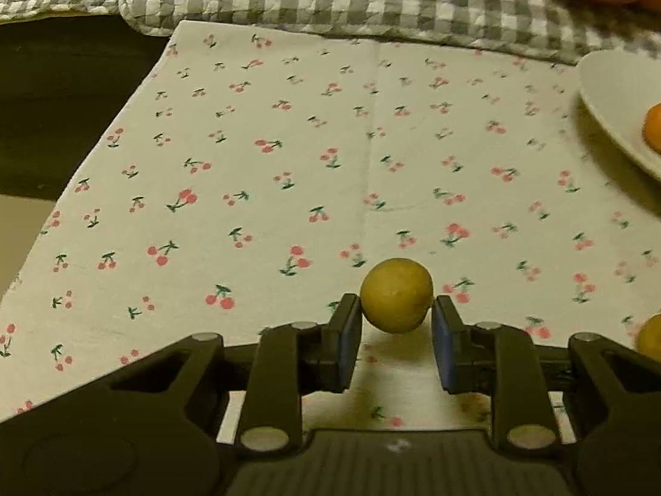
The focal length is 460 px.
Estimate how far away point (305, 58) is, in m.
0.362
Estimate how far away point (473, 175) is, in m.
0.283
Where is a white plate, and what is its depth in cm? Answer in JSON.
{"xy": [621, 85], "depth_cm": 35.3}
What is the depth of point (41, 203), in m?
0.580
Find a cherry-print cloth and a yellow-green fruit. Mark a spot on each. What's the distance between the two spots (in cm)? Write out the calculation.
Cherry-print cloth: pixel (269, 164), depth ≈ 26.7 cm
Yellow-green fruit: pixel (398, 288), depth ≈ 15.0 cm
Gap across the image ≈ 9.3 cm
Depth gap = 26.7 − 15.0 = 11.7 cm
Distance = √(gap across the image² + depth gap²) = √(9.3² + 11.7²) = 14.9 cm
